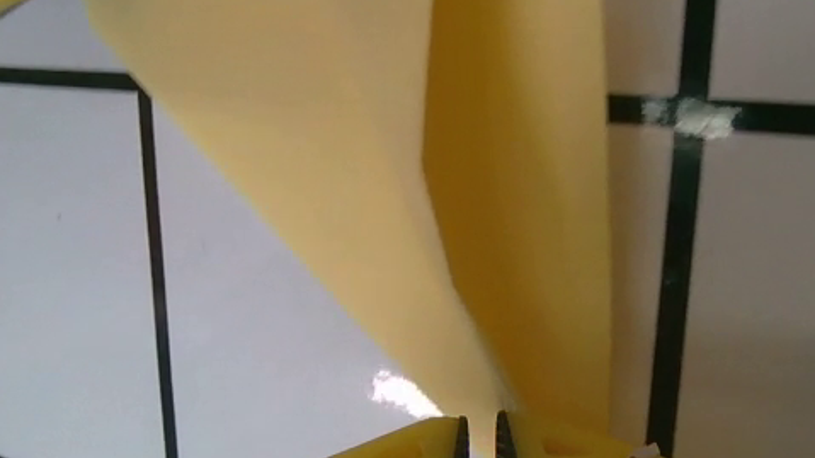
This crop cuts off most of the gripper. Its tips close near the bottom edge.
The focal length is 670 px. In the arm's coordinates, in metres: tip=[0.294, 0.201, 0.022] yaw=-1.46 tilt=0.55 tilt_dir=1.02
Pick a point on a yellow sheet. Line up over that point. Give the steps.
Yellow sheet: pixel (267, 9)
Spot straight below the gripper: (517, 414)
Gap right in the image ≈ -0.042 m
Gap up in the image ≈ 0.064 m
Image right, in the arm's axes = (cos(yaw), sin(yaw)) = (cos(-1.46), sin(-1.46)) = (0.111, -0.994)
Image up, in the arm's axes = (-sin(yaw), cos(yaw)) = (0.994, 0.111)
Move = gap right × image right + gap up × image up = -0.042 × (0.111, -0.994) + 0.064 × (0.994, 0.111) = (0.059, 0.049) m
Goal = tip + move = (0.294, 0.201) + (0.059, 0.049) = (0.353, 0.250) m
Length of the move = √(0.059² + 0.049²) = 0.077 m
Lined up already (within 0.02 m)? 0.077 ≥ 0.02, so no
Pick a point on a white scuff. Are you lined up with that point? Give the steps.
White scuff: pixel (701, 120)
Spot straight below the gripper: (517, 414)
Gap right in the image ≈ 0.027 m
Gap up in the image ≈ 0.044 m
Image right, in the arm's axes = (cos(yaw), sin(yaw)) = (cos(-1.46), sin(-1.46)) = (0.111, -0.994)
Image up, in the arm's axes = (-sin(yaw), cos(yaw)) = (0.994, 0.111)
Move = gap right × image right + gap up × image up = 0.027 × (0.111, -0.994) + 0.044 × (0.994, 0.111) = (0.047, -0.022) m
Goal = tip + move = (0.294, 0.201) + (0.047, -0.022) = (0.341, 0.179) m
Length of the move = √(0.047² + (-0.022)²) = 0.052 m
Lined up (within 0.02 m)? 0.052 ≥ 0.02, so no
